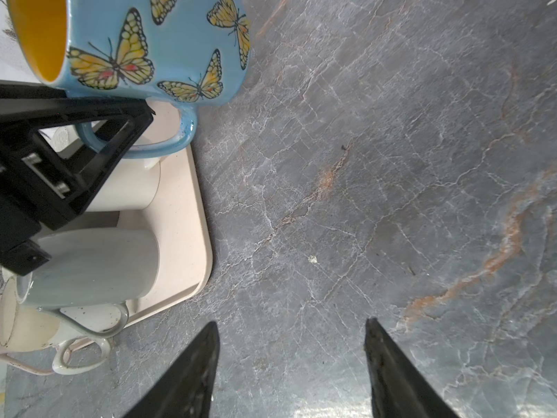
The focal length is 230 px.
Comparing how far the mug at (166, 47) and point (78, 179) are from the camera, the farther is point (78, 179).
Point (400, 290) lies at roughly 0.149 meters from the camera.
Going straight from point (78, 179) to point (400, 290) covers 0.213 meters.
